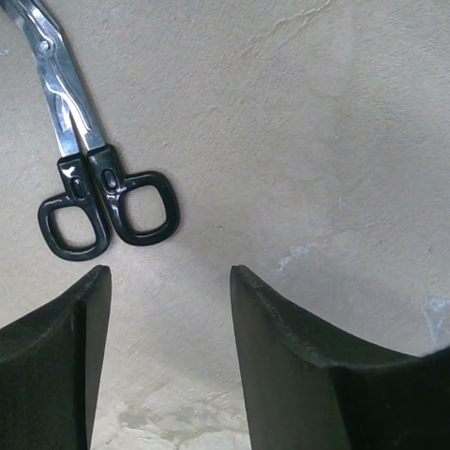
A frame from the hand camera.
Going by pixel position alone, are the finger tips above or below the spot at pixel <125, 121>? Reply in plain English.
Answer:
The finger tips appear below the spot at pixel <125, 121> in the picture.
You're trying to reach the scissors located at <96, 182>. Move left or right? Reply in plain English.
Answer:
With respect to the fingers, the scissors located at <96, 182> is located on the left.
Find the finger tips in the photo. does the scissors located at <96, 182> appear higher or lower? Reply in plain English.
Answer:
The scissors located at <96, 182> is higher in the photo.
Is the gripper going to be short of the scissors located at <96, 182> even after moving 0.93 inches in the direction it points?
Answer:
Yes.
